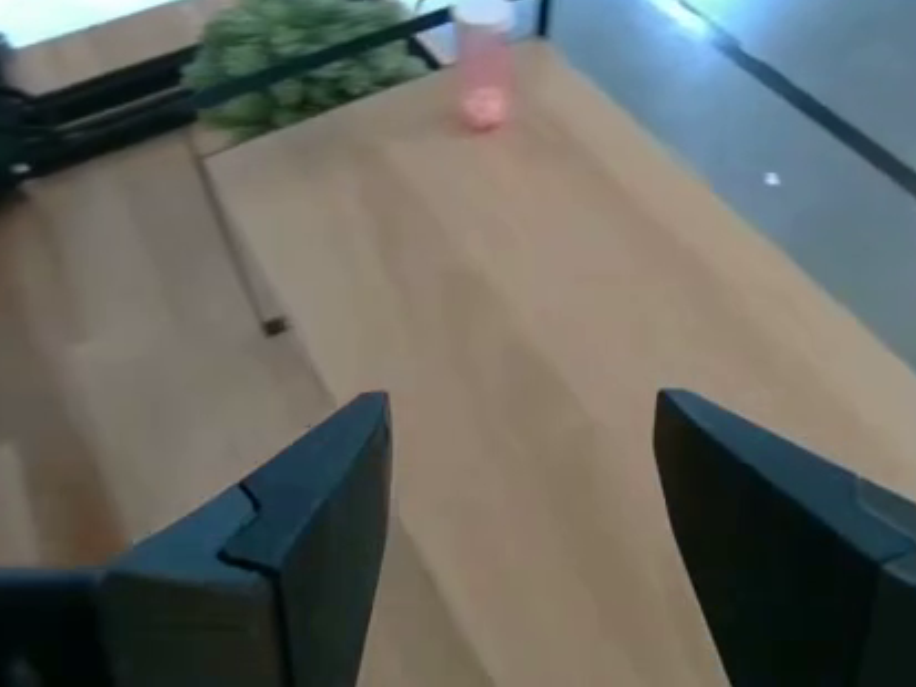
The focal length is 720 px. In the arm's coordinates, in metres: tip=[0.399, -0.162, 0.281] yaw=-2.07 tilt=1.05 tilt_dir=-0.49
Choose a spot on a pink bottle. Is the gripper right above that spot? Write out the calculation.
Pink bottle: at (484, 9)
Going straight down, the gripper lands at: (512, 649)
Gap right in the image ≈ -0.004 m
Gap up in the image ≈ 0.244 m
Image right, in the arm's axes = (cos(yaw), sin(yaw)) = (cos(-2.07), sin(-2.07)) = (-0.479, -0.878)
Image up, in the arm's axes = (-sin(yaw), cos(yaw)) = (0.878, -0.479)
Move = gap right × image right + gap up × image up = -0.004 × (-0.479, -0.878) + 0.244 × (0.878, -0.479) = (0.216, -0.113) m
Goal = tip + move = (0.399, -0.162) + (0.216, -0.113) = (0.615, -0.275) m
Length of the move = √(0.216² + (-0.113)²) = 0.244 m
Lined up (within 0.02 m)? 0.244 ≥ 0.02, so no
